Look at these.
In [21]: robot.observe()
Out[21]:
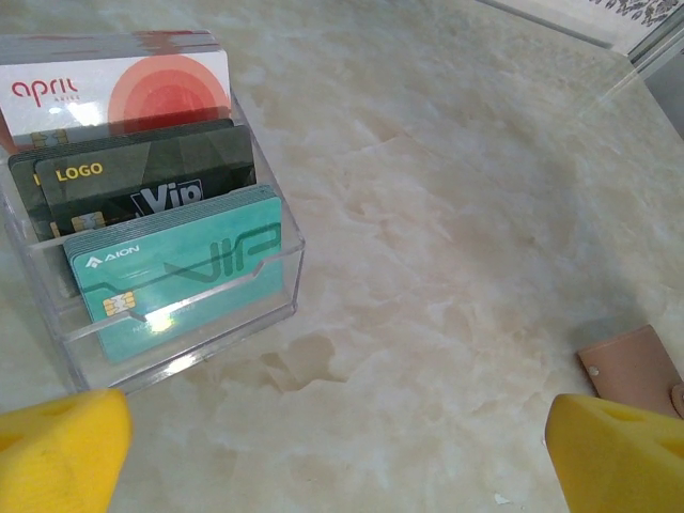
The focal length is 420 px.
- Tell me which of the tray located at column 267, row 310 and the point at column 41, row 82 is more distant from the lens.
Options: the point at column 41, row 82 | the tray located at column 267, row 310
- the tray located at column 267, row 310
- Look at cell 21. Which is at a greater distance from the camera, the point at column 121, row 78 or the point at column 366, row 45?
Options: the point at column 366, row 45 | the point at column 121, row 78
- the point at column 366, row 45
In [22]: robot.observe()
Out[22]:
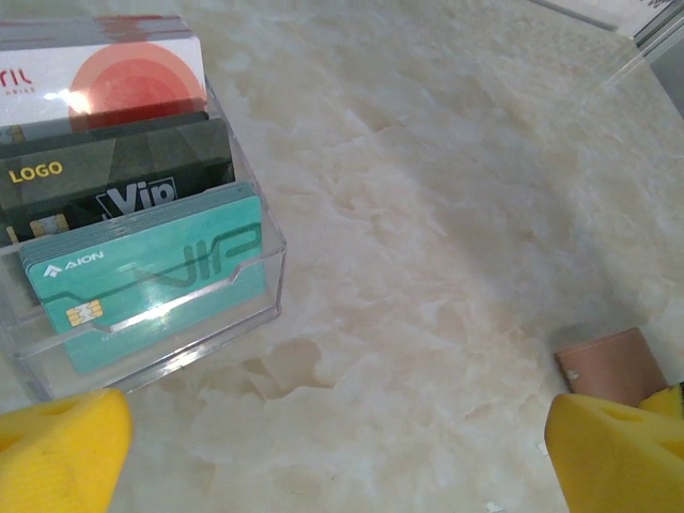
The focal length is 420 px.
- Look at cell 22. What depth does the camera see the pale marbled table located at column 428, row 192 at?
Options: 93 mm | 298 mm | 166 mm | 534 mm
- 298 mm
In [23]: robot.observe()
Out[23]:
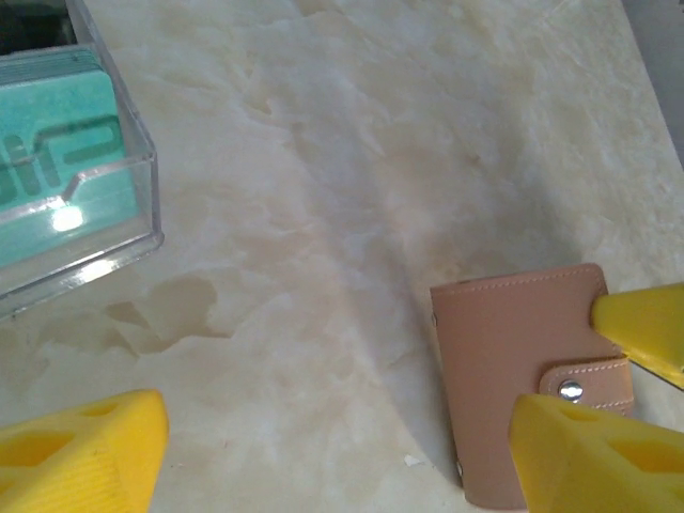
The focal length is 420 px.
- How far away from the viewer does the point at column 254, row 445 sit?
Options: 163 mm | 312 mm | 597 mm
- 163 mm
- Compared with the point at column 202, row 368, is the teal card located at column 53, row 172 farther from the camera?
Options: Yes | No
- No
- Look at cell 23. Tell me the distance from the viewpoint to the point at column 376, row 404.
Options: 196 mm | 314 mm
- 196 mm
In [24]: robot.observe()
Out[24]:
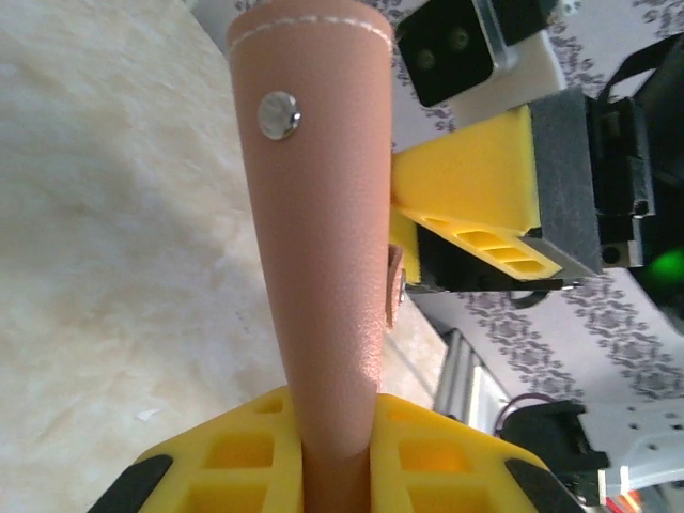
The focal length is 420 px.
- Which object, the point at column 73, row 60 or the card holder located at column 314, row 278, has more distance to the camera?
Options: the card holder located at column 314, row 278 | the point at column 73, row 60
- the point at column 73, row 60
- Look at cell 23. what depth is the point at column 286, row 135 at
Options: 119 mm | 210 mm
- 210 mm
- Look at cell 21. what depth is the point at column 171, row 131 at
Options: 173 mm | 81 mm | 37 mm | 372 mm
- 173 mm
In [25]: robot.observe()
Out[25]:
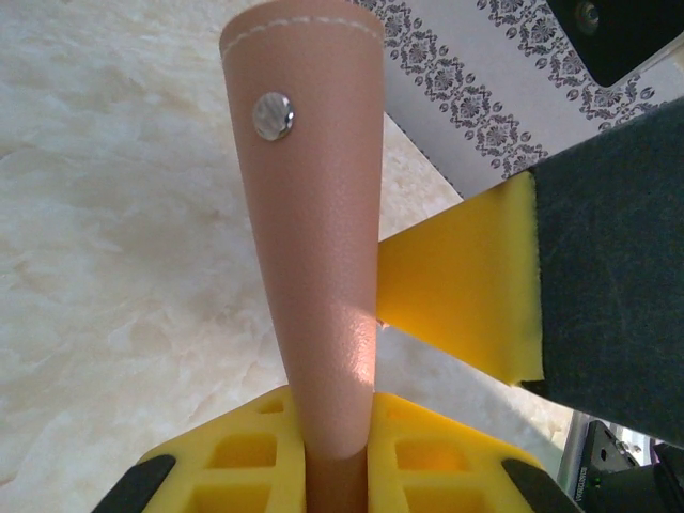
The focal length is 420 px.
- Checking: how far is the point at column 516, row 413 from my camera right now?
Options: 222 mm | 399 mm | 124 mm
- 399 mm
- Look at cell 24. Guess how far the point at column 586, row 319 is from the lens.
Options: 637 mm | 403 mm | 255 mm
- 637 mm
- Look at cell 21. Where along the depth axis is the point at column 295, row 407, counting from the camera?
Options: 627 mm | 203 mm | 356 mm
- 203 mm
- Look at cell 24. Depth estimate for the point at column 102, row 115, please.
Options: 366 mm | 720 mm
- 366 mm
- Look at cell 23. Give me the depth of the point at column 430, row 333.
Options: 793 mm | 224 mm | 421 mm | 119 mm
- 224 mm
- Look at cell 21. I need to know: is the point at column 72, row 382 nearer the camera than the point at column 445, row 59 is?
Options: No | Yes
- Yes
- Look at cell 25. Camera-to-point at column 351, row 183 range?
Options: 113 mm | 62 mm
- 62 mm
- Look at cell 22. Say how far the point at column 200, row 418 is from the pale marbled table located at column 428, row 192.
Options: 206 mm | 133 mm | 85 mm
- 206 mm
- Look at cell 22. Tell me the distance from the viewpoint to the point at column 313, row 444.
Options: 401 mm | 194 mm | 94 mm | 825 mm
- 194 mm
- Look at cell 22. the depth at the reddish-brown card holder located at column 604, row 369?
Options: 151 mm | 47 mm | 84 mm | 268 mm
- 268 mm
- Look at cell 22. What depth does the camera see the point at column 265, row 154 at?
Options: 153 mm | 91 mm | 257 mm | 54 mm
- 257 mm
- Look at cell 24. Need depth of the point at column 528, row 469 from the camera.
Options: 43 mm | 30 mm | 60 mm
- 60 mm
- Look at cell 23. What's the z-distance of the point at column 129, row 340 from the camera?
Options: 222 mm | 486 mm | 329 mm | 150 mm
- 150 mm
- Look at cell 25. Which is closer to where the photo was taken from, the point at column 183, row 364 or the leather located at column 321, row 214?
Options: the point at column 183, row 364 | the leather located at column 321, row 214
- the leather located at column 321, row 214
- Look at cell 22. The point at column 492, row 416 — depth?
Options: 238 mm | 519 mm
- 238 mm
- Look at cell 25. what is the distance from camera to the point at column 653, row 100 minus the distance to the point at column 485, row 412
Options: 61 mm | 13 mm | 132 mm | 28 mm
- 132 mm
